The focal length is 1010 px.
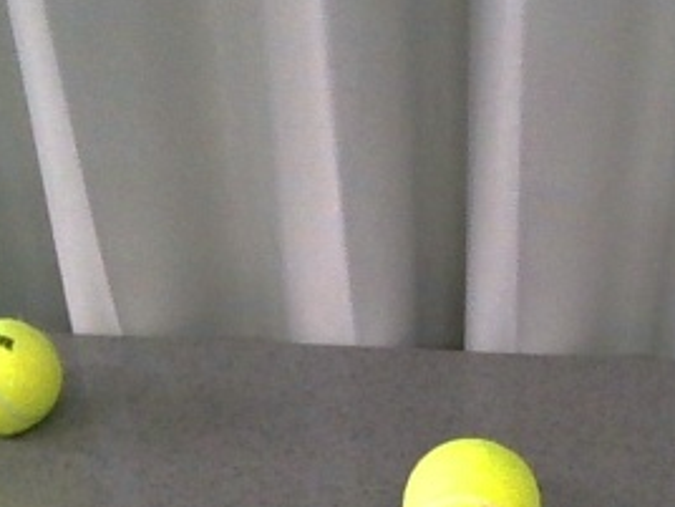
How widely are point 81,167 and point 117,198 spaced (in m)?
0.03

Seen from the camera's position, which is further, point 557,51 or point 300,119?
point 300,119

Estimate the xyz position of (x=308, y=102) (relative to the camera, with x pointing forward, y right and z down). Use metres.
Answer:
(0.621, -0.016, -0.090)

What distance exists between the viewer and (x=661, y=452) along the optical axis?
1.860 ft

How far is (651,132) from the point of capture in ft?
2.06

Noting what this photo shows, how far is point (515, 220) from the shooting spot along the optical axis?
2.081 ft

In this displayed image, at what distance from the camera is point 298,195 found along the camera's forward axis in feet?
2.17

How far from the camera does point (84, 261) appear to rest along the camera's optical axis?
698mm

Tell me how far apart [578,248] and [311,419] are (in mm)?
208

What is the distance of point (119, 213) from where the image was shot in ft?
2.24

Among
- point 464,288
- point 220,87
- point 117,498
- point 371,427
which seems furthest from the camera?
point 464,288

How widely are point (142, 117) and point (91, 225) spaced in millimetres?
78

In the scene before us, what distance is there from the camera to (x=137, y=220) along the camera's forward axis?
2.262 feet

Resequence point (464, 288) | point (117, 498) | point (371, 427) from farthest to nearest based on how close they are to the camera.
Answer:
point (464, 288)
point (371, 427)
point (117, 498)

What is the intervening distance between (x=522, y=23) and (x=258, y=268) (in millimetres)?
256

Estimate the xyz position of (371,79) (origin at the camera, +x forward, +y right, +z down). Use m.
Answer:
(0.617, 0.022, -0.103)

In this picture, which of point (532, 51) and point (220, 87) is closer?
point (532, 51)

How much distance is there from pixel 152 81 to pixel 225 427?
8.65 inches

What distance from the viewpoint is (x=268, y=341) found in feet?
2.34

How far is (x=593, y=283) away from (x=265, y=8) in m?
0.28

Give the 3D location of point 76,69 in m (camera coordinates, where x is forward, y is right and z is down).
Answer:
(0.632, -0.153, -0.108)

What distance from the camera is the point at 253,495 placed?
55.2 cm

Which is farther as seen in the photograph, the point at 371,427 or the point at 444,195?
the point at 444,195
